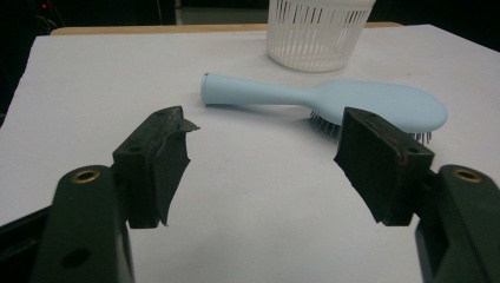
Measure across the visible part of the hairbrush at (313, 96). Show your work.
Physical size ≈ 21.9 cm
Edges: (203, 79), (445, 118)
Apparent size = √((445 - 203)² + (118 - 79)²) = 245 px
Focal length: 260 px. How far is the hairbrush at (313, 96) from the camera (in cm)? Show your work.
Distance from the camera = focal length · physical size / apparent size = 260 · 21.9 / 245 = 23.2 cm
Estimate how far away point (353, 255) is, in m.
0.16
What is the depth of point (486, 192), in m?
0.07
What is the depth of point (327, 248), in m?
0.16
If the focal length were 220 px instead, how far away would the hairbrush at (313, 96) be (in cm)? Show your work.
Distance from the camera = focal length · physical size / apparent size = 220 · 21.9 / 245 = 19.7 cm
